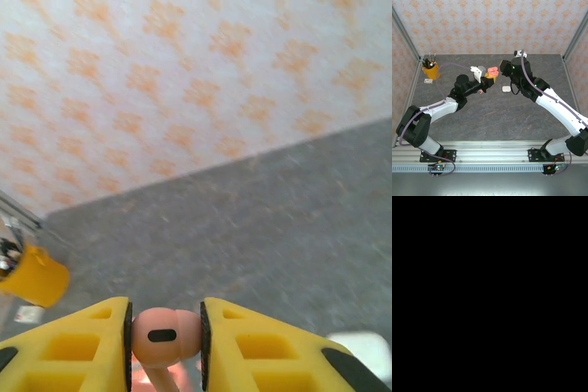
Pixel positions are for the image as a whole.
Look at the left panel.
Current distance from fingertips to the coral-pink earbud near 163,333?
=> about 1.0 cm
